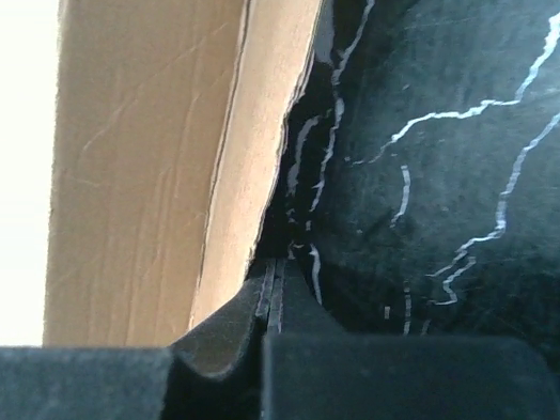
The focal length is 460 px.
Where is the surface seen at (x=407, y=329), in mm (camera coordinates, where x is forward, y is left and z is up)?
(128, -36, -34)

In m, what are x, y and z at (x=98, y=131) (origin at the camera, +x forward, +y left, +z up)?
(0.128, 0.049, 0.021)

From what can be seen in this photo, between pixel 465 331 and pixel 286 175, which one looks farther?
pixel 286 175

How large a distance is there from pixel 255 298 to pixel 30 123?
3.31 inches

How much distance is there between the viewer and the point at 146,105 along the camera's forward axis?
13.1cm

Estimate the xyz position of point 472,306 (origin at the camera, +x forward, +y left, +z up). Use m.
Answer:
(0.115, -0.049, -0.024)

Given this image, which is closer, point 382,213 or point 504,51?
point 504,51

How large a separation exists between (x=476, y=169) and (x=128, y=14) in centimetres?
9.5

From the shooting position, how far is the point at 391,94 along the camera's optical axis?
0.406 ft

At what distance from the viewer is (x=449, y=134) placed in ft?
0.37

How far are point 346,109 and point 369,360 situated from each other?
4.31 inches

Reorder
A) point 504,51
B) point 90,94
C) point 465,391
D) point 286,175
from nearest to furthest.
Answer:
1. point 465,391
2. point 504,51
3. point 90,94
4. point 286,175

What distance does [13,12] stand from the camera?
0.14 m

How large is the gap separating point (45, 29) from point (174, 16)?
0.107 ft

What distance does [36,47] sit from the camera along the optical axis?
0.410ft

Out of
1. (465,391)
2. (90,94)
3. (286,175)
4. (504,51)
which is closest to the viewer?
(465,391)

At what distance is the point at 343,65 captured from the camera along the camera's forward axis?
133 millimetres

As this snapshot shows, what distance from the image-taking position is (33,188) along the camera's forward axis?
136 millimetres

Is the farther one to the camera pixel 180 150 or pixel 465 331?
pixel 180 150

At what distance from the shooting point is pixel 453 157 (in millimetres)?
114

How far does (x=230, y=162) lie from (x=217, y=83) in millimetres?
24

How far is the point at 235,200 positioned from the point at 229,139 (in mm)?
19

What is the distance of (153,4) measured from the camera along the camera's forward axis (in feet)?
0.40
